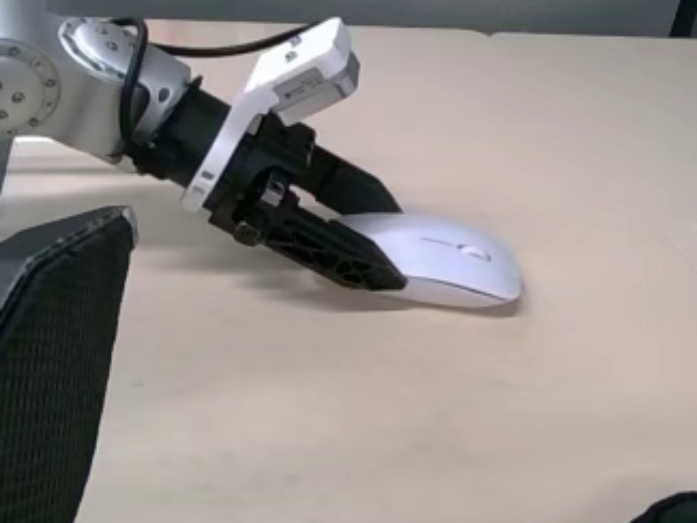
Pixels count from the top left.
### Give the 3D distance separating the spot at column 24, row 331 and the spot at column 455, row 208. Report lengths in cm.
44.2

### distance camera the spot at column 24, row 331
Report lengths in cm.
7.3

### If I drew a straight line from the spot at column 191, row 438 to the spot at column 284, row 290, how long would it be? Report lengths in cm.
9.9

